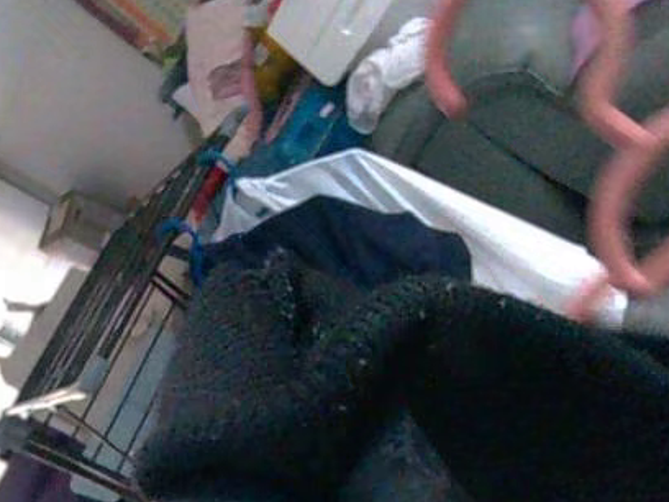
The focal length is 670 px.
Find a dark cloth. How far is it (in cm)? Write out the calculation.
Pixel: (351, 241)
Endpoints: (249, 230), (469, 257)
Span in pixels = √((469 − 249)² + (257 − 230)²) = 222 px
True span ≈ 30.7 cm
Depth = focal length × true span / span in pixels = 670 × 30.7 / 222 = 92.7 cm
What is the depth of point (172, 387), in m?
0.070
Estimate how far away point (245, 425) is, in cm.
5.9
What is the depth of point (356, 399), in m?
0.062
